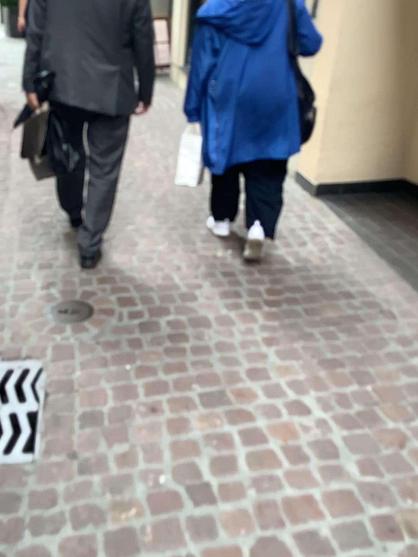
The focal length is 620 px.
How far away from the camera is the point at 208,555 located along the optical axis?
1600 millimetres

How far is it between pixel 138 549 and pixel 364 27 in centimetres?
349

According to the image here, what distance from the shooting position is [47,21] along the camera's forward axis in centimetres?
266

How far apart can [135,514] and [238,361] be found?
830mm

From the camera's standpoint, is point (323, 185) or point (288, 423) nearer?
point (288, 423)

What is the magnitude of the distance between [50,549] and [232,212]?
7.40ft

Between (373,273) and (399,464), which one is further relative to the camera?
(373,273)

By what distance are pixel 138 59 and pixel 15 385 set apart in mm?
1518

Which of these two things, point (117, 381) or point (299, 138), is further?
point (299, 138)

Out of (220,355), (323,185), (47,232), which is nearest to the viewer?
(220,355)

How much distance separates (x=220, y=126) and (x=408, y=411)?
159cm

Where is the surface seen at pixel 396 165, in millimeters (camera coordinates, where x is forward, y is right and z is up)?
(4438, 1367, 826)

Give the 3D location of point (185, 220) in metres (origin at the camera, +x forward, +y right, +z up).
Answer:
(3.72, -0.14, 0.35)

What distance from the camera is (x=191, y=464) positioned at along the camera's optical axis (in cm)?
190

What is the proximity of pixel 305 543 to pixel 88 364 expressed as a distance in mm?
1057

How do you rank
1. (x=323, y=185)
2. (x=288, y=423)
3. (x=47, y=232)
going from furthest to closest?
(x=323, y=185) > (x=47, y=232) > (x=288, y=423)

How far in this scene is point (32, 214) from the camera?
3.69m

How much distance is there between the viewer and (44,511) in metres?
1.71

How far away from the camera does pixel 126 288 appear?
2.89 meters

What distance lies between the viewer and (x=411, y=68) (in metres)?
4.13

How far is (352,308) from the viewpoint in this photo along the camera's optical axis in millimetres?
2834

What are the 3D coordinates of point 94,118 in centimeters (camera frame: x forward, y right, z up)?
(286, -53, 75)

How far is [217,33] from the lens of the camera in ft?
9.28
